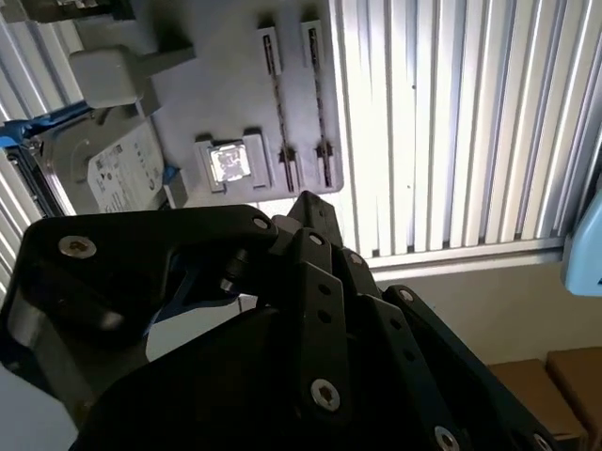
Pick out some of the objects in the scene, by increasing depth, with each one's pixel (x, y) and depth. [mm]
silver CPU chip: [229, 162]; 356 mm
light blue plastic part: [581, 272]; 388 mm

